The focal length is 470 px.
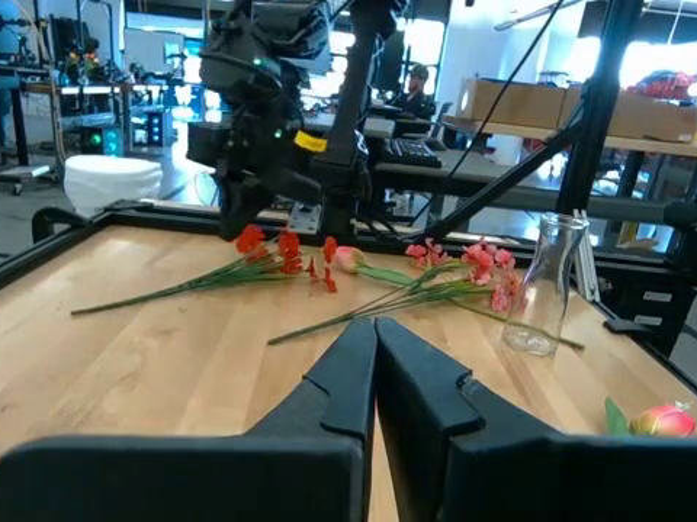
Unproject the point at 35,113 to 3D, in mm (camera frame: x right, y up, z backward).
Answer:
(-2710, 1275, -3944)

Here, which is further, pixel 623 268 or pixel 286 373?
pixel 623 268

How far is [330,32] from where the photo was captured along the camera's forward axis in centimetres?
53.9

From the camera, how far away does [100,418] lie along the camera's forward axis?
1.094ft

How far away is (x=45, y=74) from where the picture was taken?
3.58m

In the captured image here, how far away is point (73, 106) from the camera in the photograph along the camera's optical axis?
406.4 cm

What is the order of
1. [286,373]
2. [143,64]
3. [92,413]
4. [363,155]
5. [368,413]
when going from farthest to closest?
[143,64]
[363,155]
[286,373]
[92,413]
[368,413]

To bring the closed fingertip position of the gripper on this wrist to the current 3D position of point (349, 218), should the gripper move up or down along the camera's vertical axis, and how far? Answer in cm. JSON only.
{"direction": "up", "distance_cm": 8.8}

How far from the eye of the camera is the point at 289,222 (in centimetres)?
79.4

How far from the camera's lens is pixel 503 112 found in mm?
2241

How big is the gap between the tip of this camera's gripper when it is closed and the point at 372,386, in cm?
3.3

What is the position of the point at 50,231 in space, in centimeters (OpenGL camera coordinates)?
(-43.8, 4.4, -66.8)

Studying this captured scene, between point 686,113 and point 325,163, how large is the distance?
7.749 feet

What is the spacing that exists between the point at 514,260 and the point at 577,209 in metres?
0.12

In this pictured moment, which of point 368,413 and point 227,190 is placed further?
point 227,190

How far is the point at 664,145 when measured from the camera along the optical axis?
7.302 feet

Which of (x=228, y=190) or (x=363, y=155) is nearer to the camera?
(x=228, y=190)

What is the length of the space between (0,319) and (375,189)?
0.96m

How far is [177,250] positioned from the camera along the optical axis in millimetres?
669

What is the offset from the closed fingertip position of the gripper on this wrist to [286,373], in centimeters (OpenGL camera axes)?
(-6.1, -8.0, -30.6)

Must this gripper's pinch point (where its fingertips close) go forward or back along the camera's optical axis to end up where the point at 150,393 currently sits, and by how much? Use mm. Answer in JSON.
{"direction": "forward", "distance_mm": 257}

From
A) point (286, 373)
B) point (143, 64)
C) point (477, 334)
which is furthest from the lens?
point (143, 64)

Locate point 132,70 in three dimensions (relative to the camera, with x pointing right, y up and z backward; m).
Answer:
(-2.042, 1.804, -4.362)

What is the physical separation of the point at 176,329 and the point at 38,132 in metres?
4.53

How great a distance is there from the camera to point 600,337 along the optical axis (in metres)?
0.56

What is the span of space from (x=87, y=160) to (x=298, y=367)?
2.45 m

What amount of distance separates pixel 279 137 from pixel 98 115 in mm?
4353
